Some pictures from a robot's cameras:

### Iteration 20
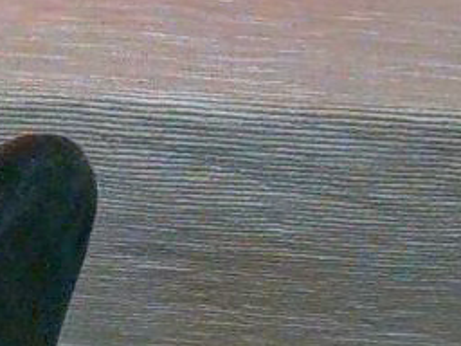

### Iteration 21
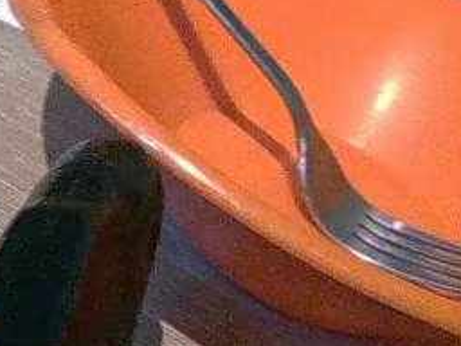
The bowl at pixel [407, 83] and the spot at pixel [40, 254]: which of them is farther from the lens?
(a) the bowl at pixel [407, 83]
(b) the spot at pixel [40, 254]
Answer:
(a)
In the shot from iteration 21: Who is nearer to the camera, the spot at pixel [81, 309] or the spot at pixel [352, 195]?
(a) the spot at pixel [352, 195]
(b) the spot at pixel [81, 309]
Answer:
(b)
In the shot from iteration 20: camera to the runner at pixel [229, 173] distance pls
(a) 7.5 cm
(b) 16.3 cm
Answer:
(b)
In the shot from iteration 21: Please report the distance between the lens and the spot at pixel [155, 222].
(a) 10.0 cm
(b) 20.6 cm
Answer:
(a)
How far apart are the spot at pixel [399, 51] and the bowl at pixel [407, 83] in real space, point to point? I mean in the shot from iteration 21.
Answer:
1.3 cm.
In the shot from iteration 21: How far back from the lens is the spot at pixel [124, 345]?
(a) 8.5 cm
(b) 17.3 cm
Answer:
(a)
